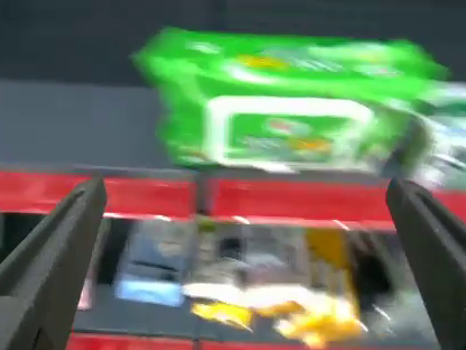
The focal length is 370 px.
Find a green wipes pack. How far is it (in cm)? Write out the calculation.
Position in the image: (282, 102)
Opposite edges: (282, 168), (290, 37)
Span in the image = √((290 - 282)² + (168 - 37)²) = 131 px
Physical span ≈ 11.1 cm
Depth = focal length · physical span / span in the image = 370 · 11.1 / 131 = 31.4 cm
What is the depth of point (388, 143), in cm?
31.3
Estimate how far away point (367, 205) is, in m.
0.365
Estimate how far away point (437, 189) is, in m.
0.337
